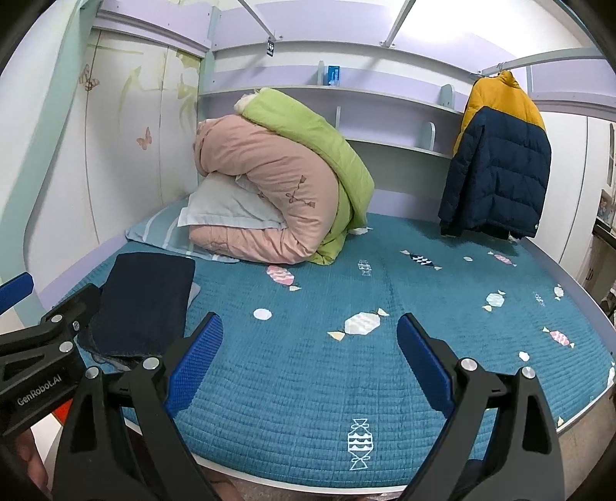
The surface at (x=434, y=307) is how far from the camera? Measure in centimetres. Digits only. 58.7
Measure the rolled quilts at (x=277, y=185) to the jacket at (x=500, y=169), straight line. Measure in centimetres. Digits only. 95.8
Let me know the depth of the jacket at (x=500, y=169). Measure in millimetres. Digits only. 739
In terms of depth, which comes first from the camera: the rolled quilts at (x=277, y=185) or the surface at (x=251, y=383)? surface at (x=251, y=383)
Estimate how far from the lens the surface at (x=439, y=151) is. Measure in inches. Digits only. 39.9
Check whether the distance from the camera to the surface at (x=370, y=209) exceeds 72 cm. yes
